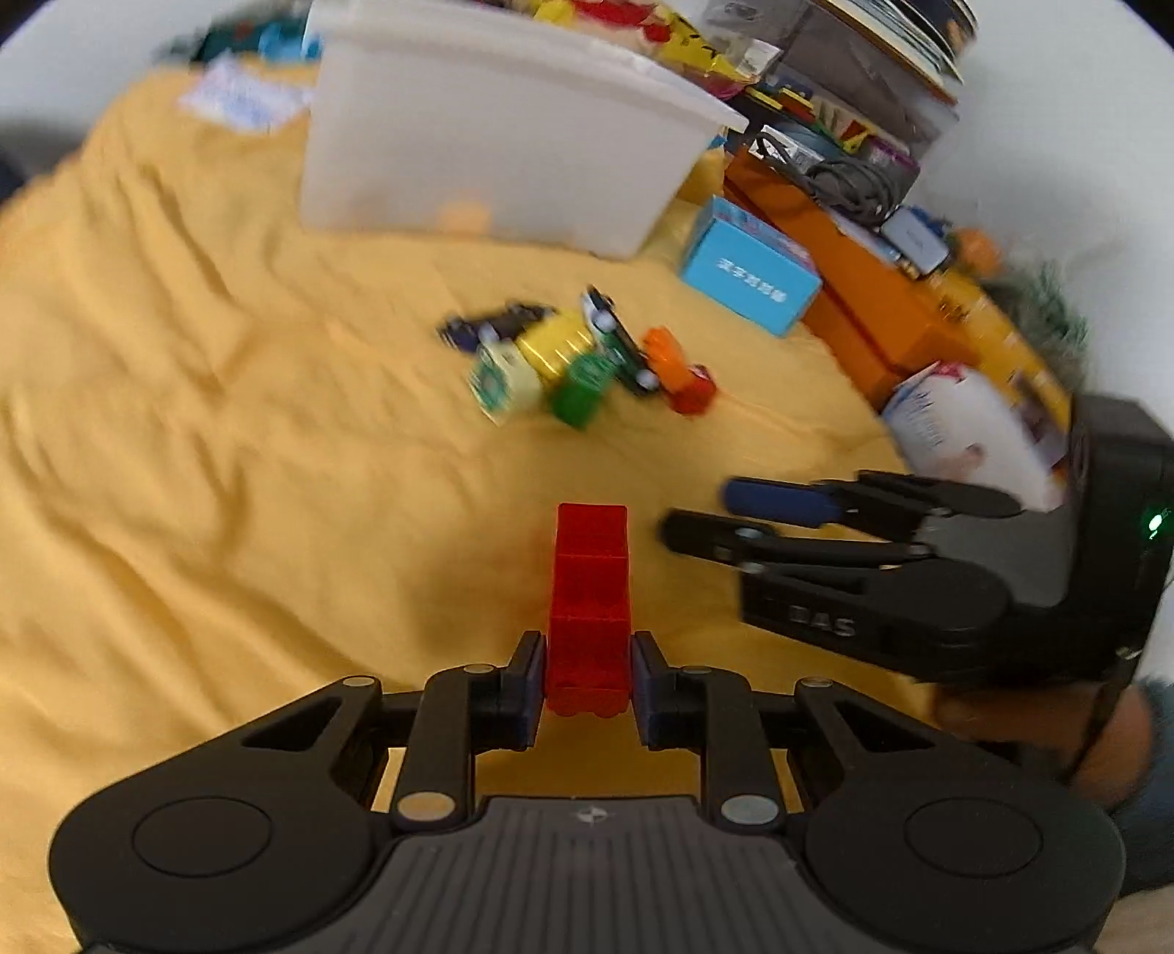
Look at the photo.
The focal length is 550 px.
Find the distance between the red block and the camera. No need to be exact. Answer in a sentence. From the lens, the red block is about 0.15 m away.
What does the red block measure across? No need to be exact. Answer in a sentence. The real width of the red block is roughly 0.02 m.
